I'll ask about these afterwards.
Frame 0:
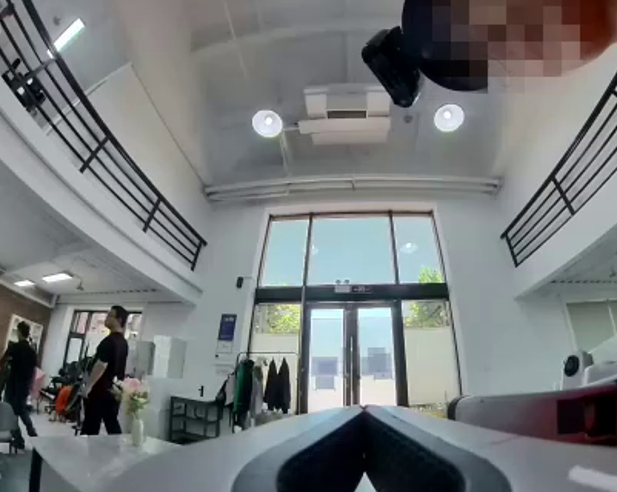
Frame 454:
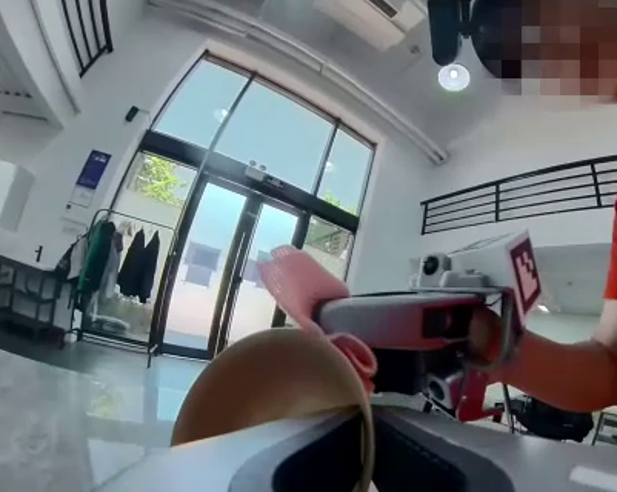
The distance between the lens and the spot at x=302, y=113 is 4.1 m.
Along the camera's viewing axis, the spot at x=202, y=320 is 3.0 m out.
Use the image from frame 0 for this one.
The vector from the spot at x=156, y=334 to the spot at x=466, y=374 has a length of 5.6 m.
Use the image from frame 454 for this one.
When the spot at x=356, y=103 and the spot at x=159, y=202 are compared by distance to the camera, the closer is the spot at x=159, y=202.
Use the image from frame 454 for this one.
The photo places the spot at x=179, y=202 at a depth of 3.1 m.
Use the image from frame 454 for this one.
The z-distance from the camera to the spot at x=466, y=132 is 4.2 m.
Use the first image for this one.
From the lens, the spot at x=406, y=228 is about 4.5 m away.
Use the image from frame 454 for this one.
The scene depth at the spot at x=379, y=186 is 4.2 m.
